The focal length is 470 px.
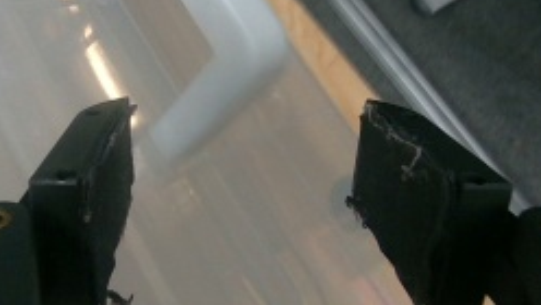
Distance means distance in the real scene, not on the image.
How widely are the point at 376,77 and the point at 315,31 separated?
822 millimetres

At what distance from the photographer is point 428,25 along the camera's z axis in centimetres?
133.4

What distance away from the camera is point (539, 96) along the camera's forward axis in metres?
1.39

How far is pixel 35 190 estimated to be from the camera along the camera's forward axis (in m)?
0.07

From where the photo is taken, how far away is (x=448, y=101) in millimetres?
1277

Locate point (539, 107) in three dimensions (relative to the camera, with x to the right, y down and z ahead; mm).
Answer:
(710, -124, 1378)

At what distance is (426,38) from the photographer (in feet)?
4.32

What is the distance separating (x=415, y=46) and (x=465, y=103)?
0.628 ft

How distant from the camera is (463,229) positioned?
8.0 cm

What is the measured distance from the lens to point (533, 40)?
1.45m

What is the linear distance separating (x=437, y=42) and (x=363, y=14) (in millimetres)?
220

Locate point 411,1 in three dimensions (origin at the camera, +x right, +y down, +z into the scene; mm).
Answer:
(380, -417, 1339)

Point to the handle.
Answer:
(206, 18)

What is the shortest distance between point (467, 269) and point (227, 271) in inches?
8.87

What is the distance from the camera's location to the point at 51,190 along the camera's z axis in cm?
6.8
